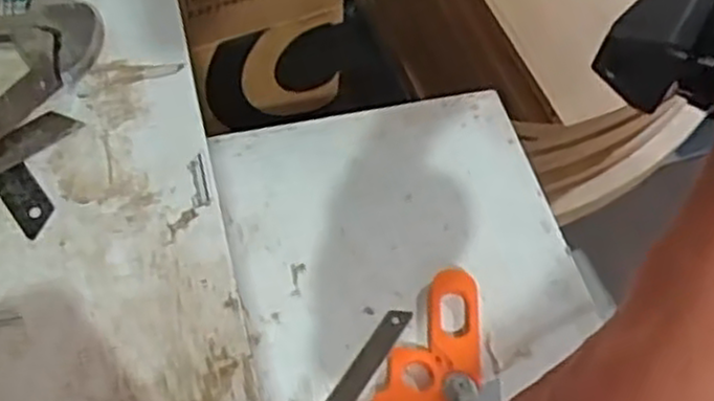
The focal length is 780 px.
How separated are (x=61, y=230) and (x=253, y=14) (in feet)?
1.469

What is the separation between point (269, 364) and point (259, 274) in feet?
0.239

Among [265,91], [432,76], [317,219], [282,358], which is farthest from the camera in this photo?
[432,76]

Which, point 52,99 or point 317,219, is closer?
point 52,99

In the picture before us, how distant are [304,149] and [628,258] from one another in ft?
2.554

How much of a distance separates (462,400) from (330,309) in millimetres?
117

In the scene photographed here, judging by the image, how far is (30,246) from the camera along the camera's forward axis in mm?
331

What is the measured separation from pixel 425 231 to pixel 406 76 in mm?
532

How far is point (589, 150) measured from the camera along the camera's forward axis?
898 millimetres

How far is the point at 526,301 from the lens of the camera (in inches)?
24.05

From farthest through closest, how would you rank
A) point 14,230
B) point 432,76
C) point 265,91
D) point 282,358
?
point 432,76 > point 265,91 > point 282,358 > point 14,230

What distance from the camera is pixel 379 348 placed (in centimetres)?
58.3

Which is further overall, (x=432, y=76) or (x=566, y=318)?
(x=432, y=76)

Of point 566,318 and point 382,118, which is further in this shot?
point 382,118

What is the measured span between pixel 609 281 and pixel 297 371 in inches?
32.03

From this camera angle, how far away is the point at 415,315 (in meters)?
0.598

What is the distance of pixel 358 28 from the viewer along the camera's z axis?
123.1 centimetres

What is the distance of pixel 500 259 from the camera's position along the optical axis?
2.054 feet

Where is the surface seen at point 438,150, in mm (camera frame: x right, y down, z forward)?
(68, -43, 678)

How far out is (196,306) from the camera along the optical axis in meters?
0.326

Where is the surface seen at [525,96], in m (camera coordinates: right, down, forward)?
(0.244, -0.151, 1.179)

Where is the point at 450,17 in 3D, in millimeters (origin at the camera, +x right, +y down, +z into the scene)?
(129, -255, 1114)

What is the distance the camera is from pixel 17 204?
34.1 cm
